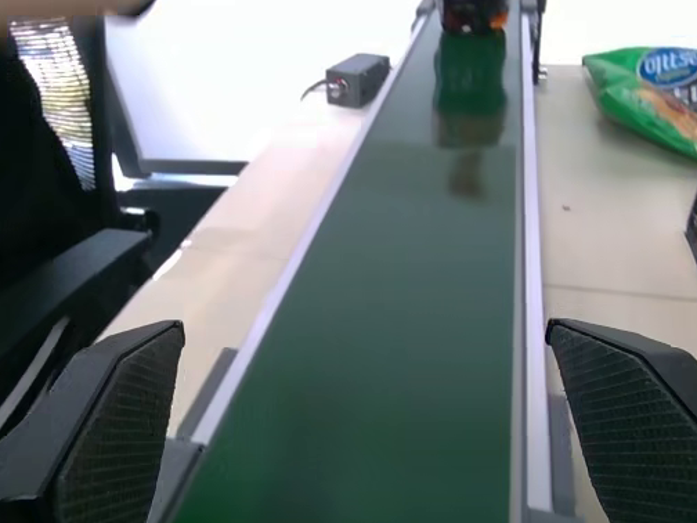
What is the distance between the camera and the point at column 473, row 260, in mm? 205 mm
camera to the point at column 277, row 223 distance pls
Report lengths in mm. 385 mm
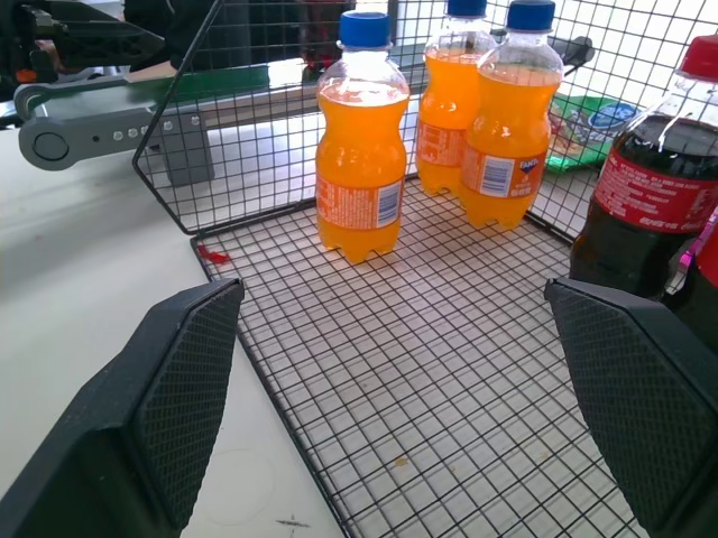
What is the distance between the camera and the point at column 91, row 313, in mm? 295 mm
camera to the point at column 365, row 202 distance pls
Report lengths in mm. 297 mm
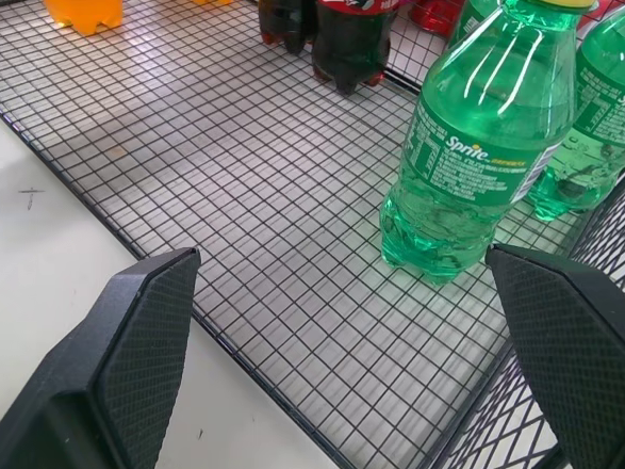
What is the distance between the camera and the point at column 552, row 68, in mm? 157 mm
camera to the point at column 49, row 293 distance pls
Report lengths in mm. 217 mm
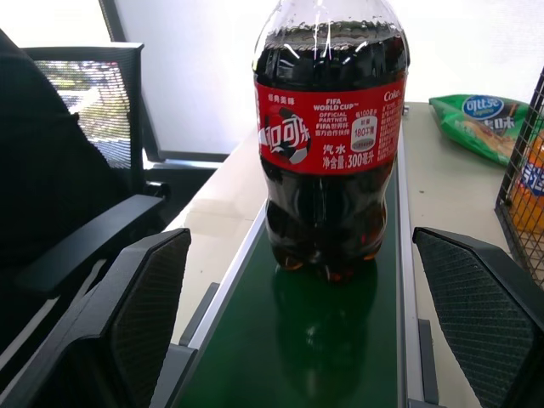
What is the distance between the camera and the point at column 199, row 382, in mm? 130 mm
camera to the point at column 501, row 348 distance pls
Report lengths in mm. 63 mm
